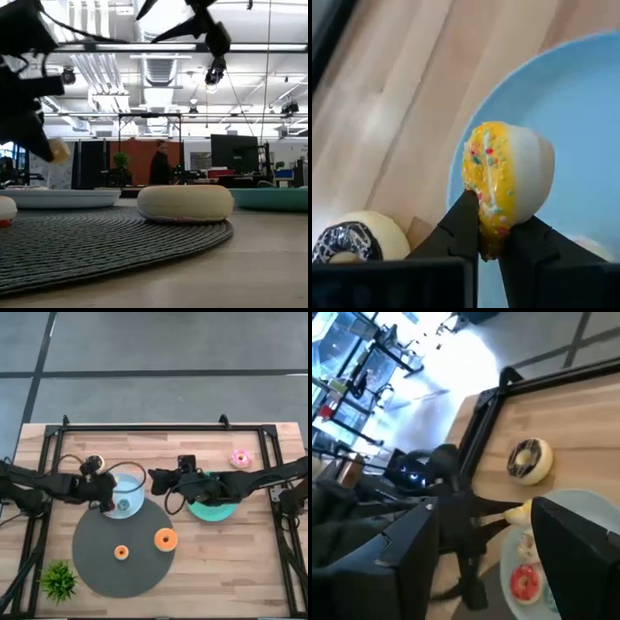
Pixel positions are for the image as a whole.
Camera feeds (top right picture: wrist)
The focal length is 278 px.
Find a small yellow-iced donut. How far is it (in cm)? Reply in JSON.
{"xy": [500, 181], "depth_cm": 7.9}
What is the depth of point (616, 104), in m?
0.163
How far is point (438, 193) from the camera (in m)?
0.204
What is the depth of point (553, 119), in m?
0.177
